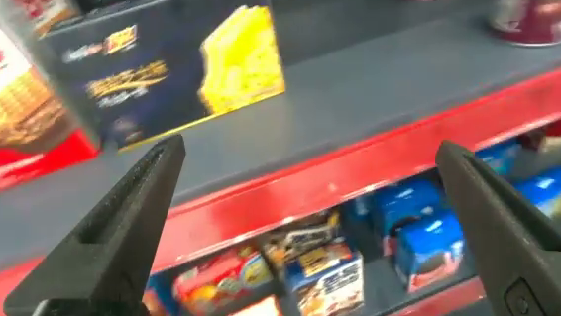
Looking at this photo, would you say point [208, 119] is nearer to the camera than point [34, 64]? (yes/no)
no
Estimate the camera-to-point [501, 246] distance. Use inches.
3.2 inches
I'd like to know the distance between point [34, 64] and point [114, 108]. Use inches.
2.1 inches
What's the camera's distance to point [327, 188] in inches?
9.2 inches
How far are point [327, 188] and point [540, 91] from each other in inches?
7.7 inches
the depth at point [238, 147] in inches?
9.6 inches
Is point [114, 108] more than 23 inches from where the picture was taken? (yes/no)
no
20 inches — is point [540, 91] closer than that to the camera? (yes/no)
yes
